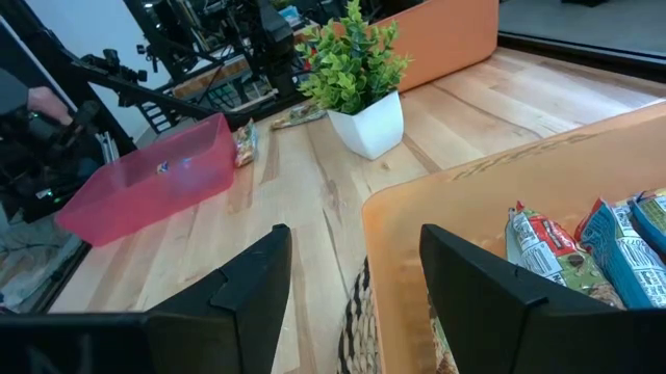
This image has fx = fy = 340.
> Which one is less deep in the scene, the surface at <182, 282> or the surface at <250, 318>? Reply in plain English.
Going with the surface at <250, 318>.
> Which one is less deep in the scene, the surface at <330, 155> or the surface at <238, 300>? Reply in plain English.
Going with the surface at <238, 300>.
> Which one is less deep in the scene, the surface at <76, 301> or the surface at <486, 261>? Reply in plain English.
Going with the surface at <486, 261>.
> The surface at <515, 108> is how far from the camera in mm? Reply in plain English.
391 mm or so.
> Can you measure the surface at <250, 318> to the surface at <330, 155> in mm? Reply in plain English.
It's about 407 mm.
> What distance separates the surface at <515, 108> from the surface at <238, 300> in mm? Reply in plain English.
Around 416 mm.
> What's the 3D distance the surface at <486, 261> to the surface at <76, 301> in mm? Reply in plain English.
Roughly 491 mm.
